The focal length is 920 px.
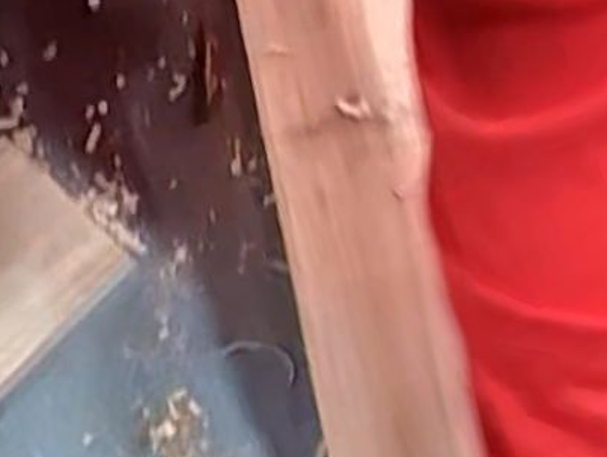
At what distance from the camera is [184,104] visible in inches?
17.16

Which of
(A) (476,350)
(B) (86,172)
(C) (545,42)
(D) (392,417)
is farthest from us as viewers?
(B) (86,172)

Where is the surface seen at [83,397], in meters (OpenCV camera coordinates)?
(-0.094, 0.072, 0.392)

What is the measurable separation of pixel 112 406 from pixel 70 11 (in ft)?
0.618

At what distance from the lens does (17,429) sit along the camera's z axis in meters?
0.390

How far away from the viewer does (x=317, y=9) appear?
436 millimetres

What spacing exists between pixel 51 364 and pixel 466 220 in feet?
0.809

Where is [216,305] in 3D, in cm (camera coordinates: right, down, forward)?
(-3.8, 3.4, 40.5)

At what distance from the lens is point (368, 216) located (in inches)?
15.82

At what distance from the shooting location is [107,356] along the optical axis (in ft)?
1.304

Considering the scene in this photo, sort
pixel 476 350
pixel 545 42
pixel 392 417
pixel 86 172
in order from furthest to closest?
pixel 86 172 → pixel 392 417 → pixel 476 350 → pixel 545 42

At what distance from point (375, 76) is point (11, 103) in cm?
16.6

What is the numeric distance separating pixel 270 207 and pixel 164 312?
0.067 meters

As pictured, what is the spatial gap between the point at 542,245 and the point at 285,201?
223mm

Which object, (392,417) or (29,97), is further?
(29,97)

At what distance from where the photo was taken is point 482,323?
0.686 ft

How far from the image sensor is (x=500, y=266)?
0.655 feet

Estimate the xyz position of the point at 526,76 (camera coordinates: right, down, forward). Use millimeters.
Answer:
(45, -31, 192)

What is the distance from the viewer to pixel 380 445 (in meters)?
0.368

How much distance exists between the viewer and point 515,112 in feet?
0.634

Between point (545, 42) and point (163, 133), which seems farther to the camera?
point (163, 133)

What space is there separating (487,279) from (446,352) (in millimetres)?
183

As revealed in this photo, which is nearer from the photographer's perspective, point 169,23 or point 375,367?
point 375,367
